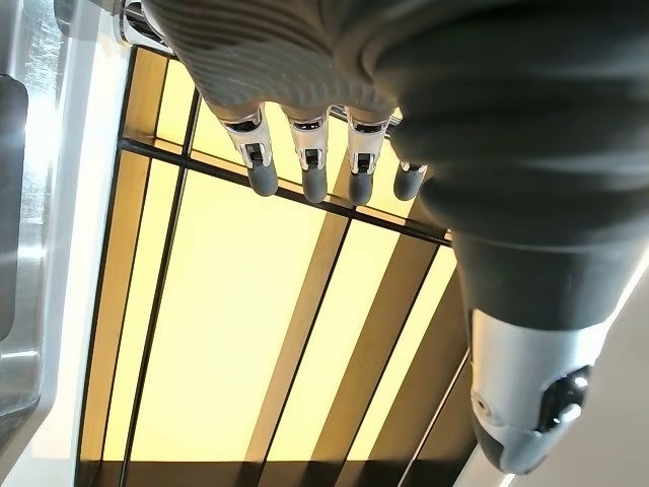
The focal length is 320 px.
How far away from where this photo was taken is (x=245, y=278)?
46.74 inches

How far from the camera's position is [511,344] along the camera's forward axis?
0.206 ft

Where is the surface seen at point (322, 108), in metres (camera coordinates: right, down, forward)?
(-0.003, -0.052, 0.107)

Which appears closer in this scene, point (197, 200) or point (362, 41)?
point (362, 41)

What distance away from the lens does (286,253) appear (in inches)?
46.26

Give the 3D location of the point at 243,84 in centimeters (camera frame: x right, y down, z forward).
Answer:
(-2.6, -5.3, 9.5)

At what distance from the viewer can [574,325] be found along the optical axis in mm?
62

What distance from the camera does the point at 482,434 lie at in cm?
9.1

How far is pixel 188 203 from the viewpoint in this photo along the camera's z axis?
1.037m

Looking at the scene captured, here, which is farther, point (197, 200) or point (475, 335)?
point (197, 200)

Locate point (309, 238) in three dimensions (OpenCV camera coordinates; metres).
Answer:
(-0.081, -0.085, 1.166)

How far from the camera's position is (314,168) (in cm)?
17.4

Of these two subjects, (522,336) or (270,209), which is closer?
(522,336)

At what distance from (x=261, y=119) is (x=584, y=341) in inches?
5.17

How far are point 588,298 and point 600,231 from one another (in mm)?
14

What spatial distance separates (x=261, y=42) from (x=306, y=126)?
6.1 centimetres

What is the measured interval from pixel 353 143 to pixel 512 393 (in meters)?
0.134

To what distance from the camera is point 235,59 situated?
8.5 cm

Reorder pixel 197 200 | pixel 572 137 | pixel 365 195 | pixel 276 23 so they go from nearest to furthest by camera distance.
1. pixel 572 137
2. pixel 276 23
3. pixel 365 195
4. pixel 197 200

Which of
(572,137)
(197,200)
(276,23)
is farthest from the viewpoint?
(197,200)

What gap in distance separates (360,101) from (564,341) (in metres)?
0.082

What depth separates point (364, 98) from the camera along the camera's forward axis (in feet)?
0.315

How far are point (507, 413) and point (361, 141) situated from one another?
13.0 centimetres
